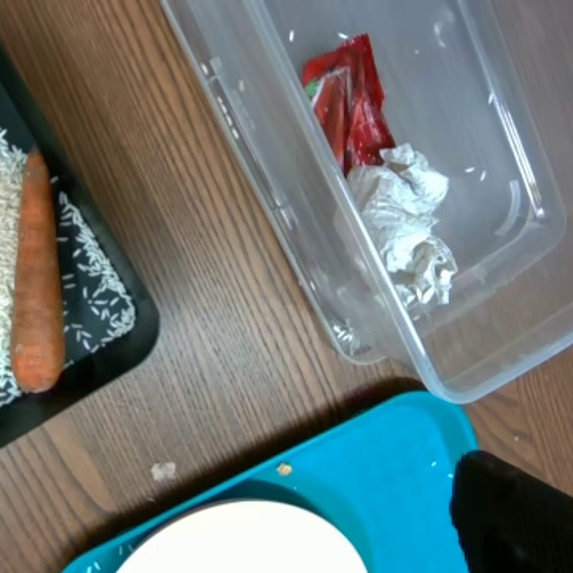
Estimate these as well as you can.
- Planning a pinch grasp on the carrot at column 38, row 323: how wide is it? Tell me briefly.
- About 0.8in across.
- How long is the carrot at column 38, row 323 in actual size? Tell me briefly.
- Estimated 4.9in.
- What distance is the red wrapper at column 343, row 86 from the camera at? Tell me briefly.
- 11.4in, roughly.
